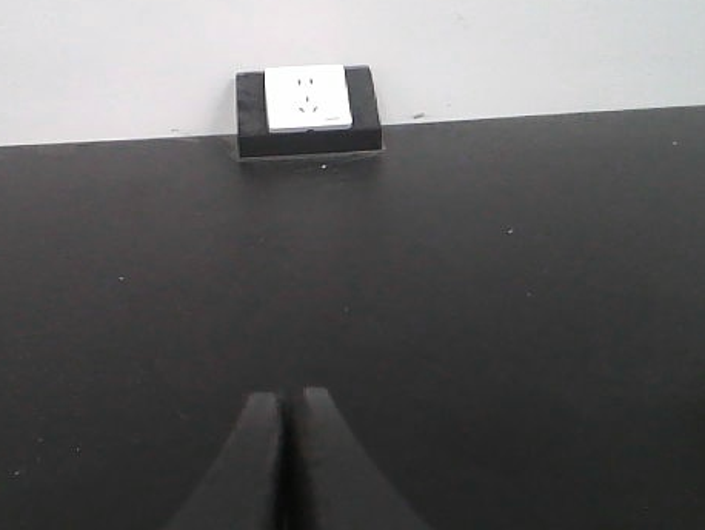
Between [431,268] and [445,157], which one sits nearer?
[431,268]

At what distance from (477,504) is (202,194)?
41.6cm

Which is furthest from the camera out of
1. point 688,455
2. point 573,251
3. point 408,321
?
point 573,251

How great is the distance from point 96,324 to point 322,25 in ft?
1.503

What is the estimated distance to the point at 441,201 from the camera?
651mm

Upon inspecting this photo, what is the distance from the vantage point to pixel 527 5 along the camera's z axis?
817 millimetres

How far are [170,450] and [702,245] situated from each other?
0.412 meters

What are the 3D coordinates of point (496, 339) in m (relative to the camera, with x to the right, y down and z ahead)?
(0.085, 0.044, 0.457)

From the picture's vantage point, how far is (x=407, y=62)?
0.827 metres

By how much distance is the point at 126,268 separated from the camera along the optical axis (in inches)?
21.30

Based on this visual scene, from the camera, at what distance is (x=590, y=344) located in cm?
45.4

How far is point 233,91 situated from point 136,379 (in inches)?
18.68

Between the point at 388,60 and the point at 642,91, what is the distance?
293 mm

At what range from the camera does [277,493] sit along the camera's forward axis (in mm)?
88

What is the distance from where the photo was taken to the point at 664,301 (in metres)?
0.499

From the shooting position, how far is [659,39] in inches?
33.72

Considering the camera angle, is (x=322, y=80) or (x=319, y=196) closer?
(x=319, y=196)

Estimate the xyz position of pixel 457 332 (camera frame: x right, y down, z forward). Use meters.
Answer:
(0.064, 0.041, 0.464)

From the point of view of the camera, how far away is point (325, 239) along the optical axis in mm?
583

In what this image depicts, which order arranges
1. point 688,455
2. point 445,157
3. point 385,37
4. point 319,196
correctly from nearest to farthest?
point 688,455, point 319,196, point 445,157, point 385,37

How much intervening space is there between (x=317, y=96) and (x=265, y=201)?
175 millimetres

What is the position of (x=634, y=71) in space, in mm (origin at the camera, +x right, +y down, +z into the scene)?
(313, -216, 869)

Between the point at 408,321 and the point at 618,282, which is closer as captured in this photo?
the point at 408,321
